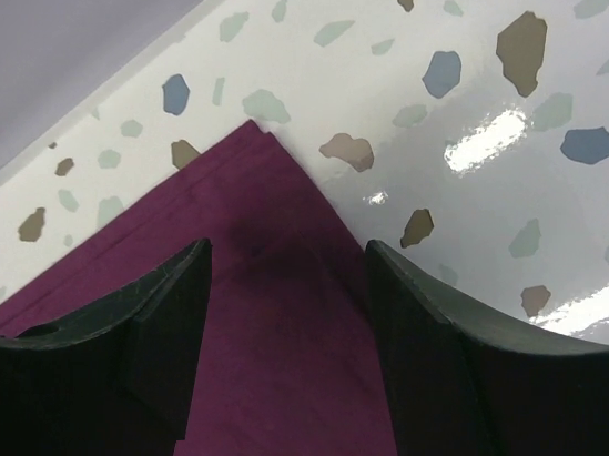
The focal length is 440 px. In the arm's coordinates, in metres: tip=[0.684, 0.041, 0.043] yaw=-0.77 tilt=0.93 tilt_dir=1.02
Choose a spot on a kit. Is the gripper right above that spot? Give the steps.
Kit: pixel (283, 371)
Spot straight below the gripper: (297, 248)
Gap right in the picture: about -0.006 m
Gap up in the picture: about -0.047 m
Picture right, in the arm's axes = (cos(yaw), sin(yaw)) = (cos(-0.77), sin(-0.77)) = (0.718, -0.696)
Picture up, in the arm's axes = (-sin(yaw), cos(yaw)) = (0.696, 0.718)
Move = gap right * picture right + gap up * picture up = -0.006 * (0.718, -0.696) + (-0.047) * (0.696, 0.718) = (-0.037, -0.030) m
Goal = tip + move = (0.684, 0.041) + (-0.037, -0.030) = (0.647, 0.011) m
Length of the move = sqrt((-0.037)^2 + (-0.030)^2) = 0.048 m
Lined up (within 0.02 m)? 0.048 >= 0.02, so no
